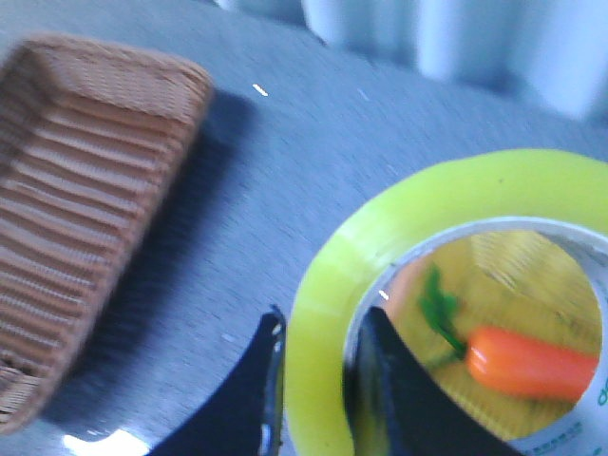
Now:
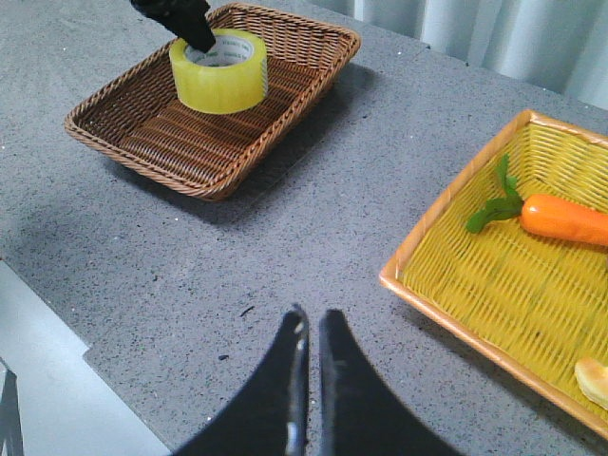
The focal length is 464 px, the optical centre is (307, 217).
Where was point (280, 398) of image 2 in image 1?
on the gripper
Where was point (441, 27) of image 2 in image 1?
[332, 11]
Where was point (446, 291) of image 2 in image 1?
out of view
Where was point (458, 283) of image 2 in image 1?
out of view
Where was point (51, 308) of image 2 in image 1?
out of view
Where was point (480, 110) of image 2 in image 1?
[397, 147]
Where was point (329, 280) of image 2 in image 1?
out of view
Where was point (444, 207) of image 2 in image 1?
hidden
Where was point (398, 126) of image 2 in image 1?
[291, 196]
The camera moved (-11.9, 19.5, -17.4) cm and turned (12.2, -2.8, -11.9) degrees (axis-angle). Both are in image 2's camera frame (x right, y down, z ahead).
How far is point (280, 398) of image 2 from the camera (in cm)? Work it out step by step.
Same point in image 1: it moves with the camera, so can't triangulate
Depth ≈ 7.6 cm
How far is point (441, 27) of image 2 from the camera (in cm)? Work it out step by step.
Same point in image 1: (332, 11)
Lens distortion: small
Corrected for the turn = (332, 11) rotated by (-12.2, 2.8, 11.9) degrees = (382, 130)
Disparity in y = 130 − 27 = 103 px
Pixels from centre = 130 − 217 = -87 px
Depth = (focal length × move down − pixels from centre × move ahead) / disparity = (464 × 19.5 − (-87) × (-17.4)) / 103 = (9048 − 1513.8) / 103 = 7534.2 / 103 = 73.1 cm
